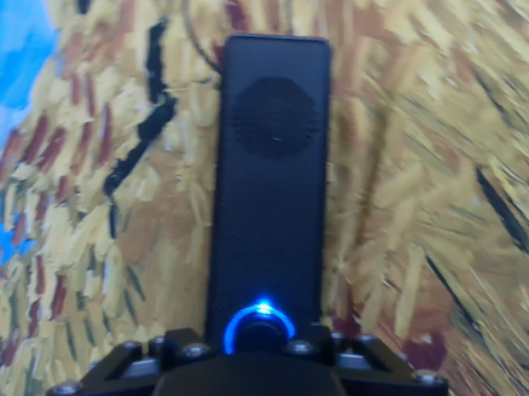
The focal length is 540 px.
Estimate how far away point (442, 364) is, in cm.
33.2
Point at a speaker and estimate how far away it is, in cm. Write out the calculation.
Position in the image: (273, 117)
Edge pixels: (215, 192), (324, 199)
Size in the image = √((324 - 215)² + (199 - 192)²) = 109 px
Real size ≈ 5.7 cm
Depth = focal length × real size / size in the image = 540 × 5.7 / 109 = 28.2 cm
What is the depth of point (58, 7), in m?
0.333
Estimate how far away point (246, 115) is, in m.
0.280
